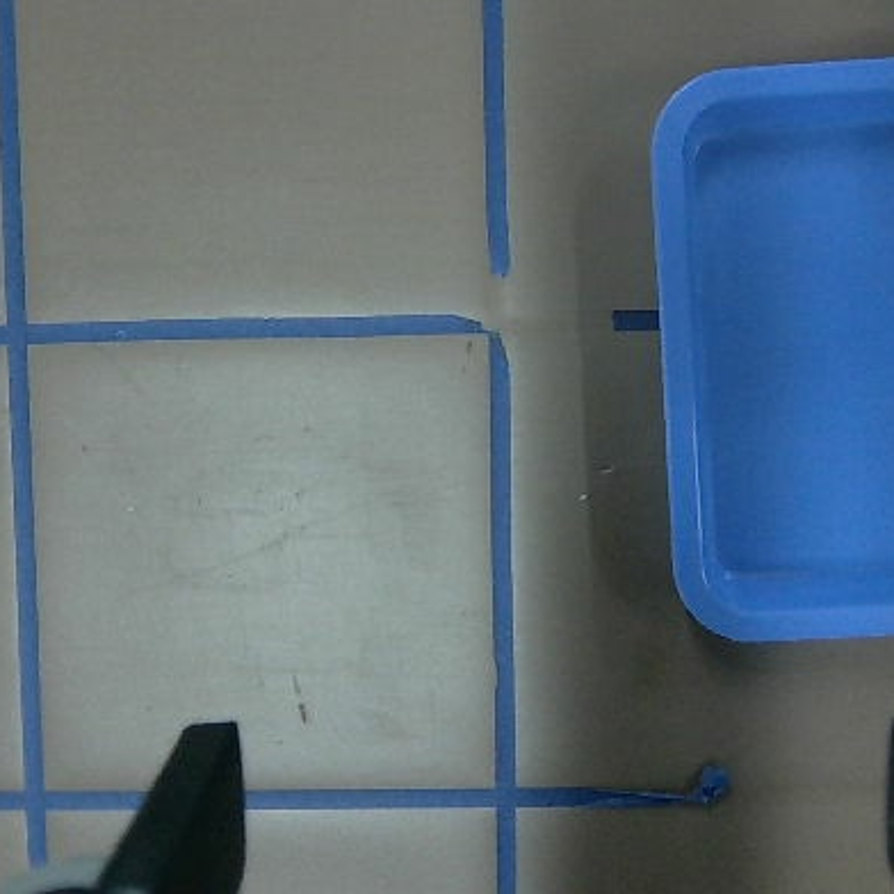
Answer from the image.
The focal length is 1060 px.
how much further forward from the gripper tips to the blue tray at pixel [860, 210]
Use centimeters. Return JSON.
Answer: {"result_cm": 37.0}
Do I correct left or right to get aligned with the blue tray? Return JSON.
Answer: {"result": "right"}
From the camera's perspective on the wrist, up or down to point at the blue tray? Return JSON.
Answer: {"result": "up"}
